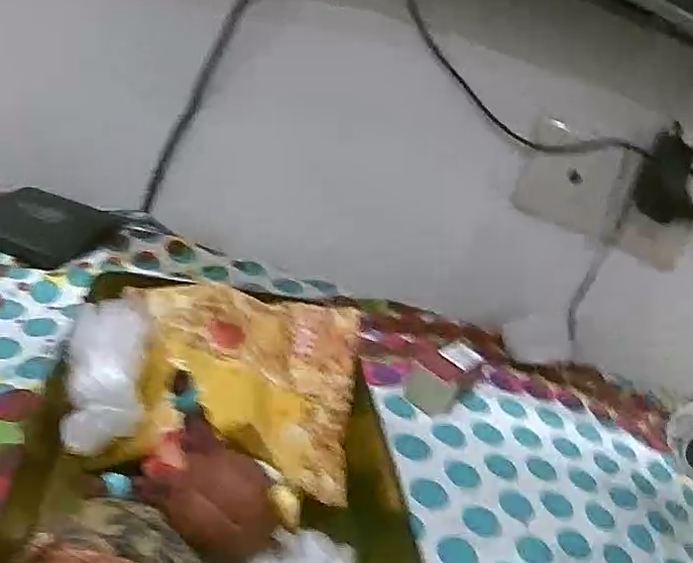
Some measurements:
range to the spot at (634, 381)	56.1 cm
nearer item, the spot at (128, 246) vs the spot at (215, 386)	The spot at (215, 386)
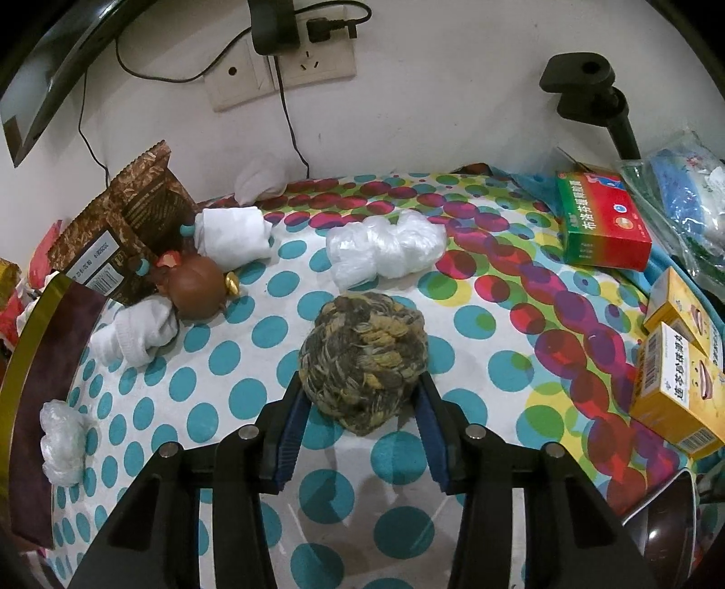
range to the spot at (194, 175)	30.3 cm
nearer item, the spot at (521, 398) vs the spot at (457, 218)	The spot at (521, 398)
